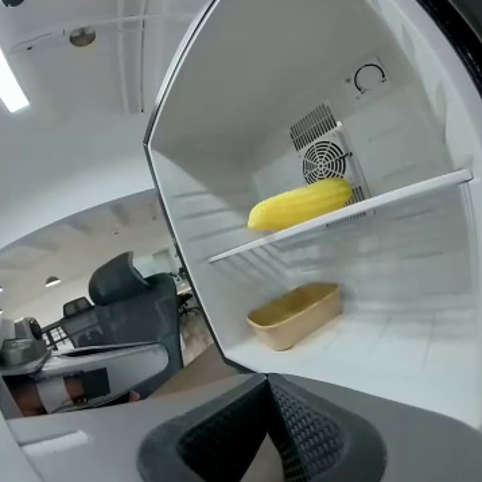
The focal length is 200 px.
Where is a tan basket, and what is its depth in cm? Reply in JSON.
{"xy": [284, 322], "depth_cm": 29.8}
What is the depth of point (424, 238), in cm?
25.1
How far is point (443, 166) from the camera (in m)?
0.200
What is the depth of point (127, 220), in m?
3.345
